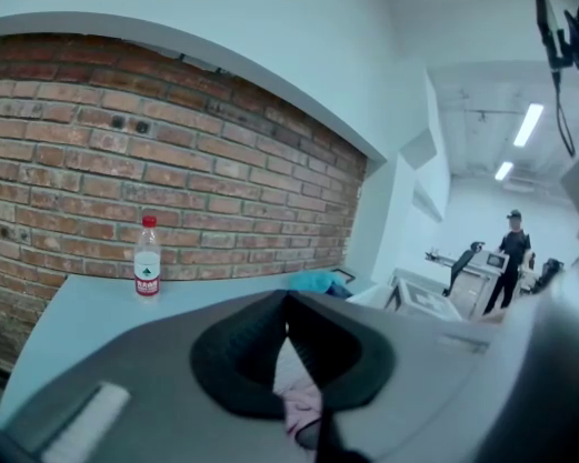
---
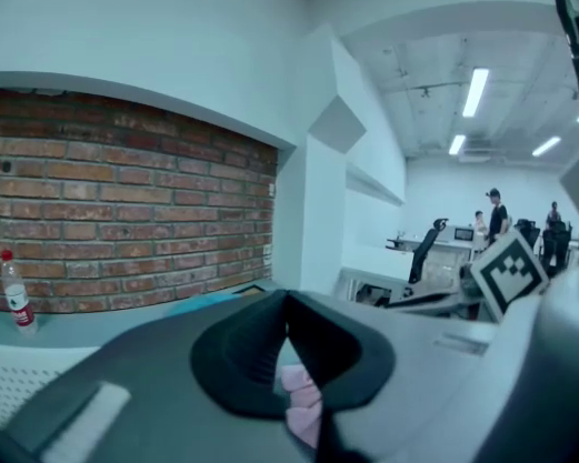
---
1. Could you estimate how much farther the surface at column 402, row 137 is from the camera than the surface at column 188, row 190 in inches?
103.4
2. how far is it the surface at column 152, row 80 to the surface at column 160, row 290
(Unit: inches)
26.2
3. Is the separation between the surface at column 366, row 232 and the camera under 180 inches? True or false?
true
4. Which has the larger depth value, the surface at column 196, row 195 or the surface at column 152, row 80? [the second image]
surface at column 196, row 195
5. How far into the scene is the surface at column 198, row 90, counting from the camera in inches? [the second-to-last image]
13.6
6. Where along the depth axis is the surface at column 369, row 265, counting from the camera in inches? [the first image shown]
36.3
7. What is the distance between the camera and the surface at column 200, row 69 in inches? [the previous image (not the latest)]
12.6
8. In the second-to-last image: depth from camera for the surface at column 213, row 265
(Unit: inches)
21.4
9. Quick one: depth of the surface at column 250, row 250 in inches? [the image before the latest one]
24.2
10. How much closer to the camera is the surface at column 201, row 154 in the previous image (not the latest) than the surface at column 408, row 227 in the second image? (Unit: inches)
141.7
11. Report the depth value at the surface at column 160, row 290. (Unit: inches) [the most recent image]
19.6
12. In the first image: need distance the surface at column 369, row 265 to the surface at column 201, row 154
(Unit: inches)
38.2
